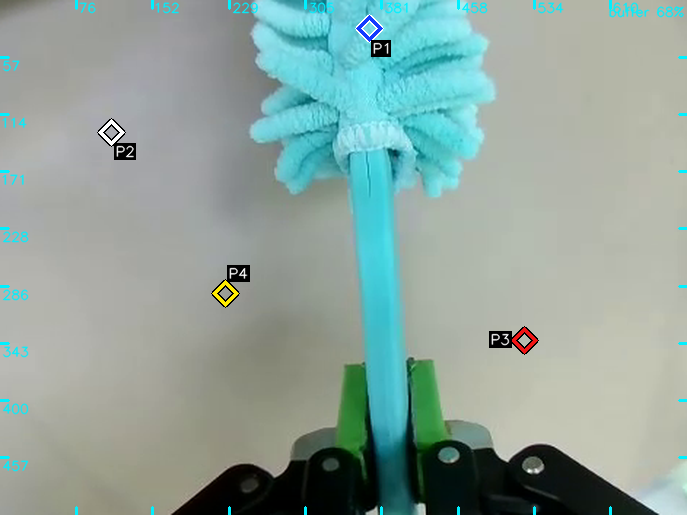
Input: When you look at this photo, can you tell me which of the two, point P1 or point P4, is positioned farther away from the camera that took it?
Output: point P4
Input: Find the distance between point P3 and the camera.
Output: 12.4 inches
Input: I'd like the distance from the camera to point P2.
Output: 10.1 inches
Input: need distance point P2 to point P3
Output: 10.6 inches
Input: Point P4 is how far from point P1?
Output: 7.6 inches
